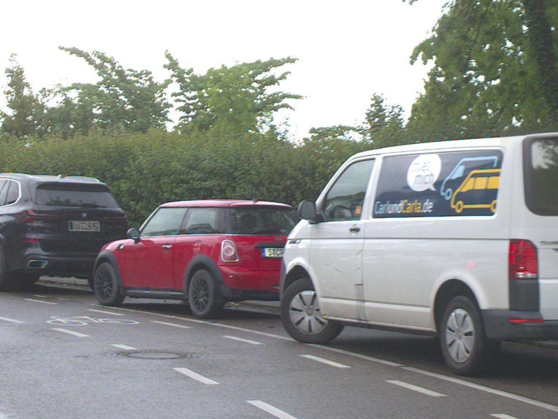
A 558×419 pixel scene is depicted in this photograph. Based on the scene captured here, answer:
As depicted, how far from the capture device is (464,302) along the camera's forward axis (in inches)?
532

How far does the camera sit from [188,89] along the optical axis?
3887 centimetres

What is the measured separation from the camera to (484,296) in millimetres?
12895

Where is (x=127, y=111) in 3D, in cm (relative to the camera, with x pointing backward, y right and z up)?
(-3692, -353, 226)

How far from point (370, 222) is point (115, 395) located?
374cm

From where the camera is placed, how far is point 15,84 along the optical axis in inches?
1454

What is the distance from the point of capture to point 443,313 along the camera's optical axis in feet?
44.3

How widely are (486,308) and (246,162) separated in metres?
13.5

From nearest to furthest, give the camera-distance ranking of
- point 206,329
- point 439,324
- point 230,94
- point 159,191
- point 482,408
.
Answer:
1. point 482,408
2. point 439,324
3. point 206,329
4. point 159,191
5. point 230,94

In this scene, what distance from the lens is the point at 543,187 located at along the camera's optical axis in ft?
41.4

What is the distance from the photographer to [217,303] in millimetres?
18841

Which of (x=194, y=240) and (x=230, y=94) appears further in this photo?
(x=230, y=94)

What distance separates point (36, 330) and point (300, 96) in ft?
60.1

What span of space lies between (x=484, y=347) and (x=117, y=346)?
14.6ft

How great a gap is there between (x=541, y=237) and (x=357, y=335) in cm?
332

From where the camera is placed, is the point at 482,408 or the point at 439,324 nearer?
the point at 482,408

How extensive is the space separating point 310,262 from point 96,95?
66.0 feet

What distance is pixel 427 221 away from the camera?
45.6ft

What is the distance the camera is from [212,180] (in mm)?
26365

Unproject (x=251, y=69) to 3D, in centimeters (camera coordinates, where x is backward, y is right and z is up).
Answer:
(-3072, -53, 269)

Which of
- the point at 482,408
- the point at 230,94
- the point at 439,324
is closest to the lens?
the point at 482,408

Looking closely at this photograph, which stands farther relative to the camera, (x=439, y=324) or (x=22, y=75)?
(x=22, y=75)

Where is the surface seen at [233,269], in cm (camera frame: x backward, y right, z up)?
(-1864, -54, -69)
